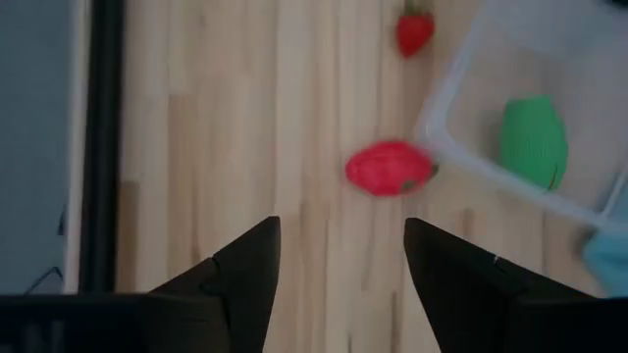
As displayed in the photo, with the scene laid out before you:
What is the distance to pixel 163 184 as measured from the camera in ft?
0.846

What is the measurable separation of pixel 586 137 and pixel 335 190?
0.246m

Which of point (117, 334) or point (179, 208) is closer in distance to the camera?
point (117, 334)

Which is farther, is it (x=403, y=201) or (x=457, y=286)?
(x=403, y=201)

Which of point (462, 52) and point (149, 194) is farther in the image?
point (462, 52)

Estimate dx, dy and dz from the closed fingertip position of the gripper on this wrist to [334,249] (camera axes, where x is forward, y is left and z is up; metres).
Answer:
(0.161, -0.005, -0.041)

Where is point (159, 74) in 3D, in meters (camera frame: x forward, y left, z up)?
(0.261, 0.130, 0.087)

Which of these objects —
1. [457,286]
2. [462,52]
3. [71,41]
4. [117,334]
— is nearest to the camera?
[117,334]

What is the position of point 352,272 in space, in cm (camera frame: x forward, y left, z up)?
(27.1, -3.1, -8.0)

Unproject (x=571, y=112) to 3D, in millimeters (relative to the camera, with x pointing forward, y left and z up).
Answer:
(297, -242, 63)

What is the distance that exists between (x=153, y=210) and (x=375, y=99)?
208 millimetres

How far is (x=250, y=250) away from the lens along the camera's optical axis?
0.078 meters

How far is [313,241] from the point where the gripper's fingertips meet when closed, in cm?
16.3

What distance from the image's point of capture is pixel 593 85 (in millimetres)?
301

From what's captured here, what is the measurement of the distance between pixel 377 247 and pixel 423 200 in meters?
0.058

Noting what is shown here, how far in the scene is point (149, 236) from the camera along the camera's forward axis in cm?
25.5

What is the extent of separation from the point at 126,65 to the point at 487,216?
0.337 metres

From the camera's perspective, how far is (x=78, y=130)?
0.810 feet

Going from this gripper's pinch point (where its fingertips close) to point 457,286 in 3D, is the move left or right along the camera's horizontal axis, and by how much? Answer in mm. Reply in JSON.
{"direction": "right", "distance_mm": 23}

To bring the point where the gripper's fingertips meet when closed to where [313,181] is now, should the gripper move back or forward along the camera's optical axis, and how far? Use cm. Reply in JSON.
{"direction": "forward", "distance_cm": 16.1}

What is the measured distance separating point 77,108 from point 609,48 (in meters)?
0.482

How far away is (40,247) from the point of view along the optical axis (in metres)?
0.238

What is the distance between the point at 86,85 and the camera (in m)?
0.250

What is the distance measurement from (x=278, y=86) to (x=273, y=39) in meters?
0.041

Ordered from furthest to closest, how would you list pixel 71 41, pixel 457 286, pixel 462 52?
pixel 462 52
pixel 71 41
pixel 457 286

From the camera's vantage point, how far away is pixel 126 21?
0.261 metres

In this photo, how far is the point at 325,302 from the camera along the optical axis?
0.268 metres
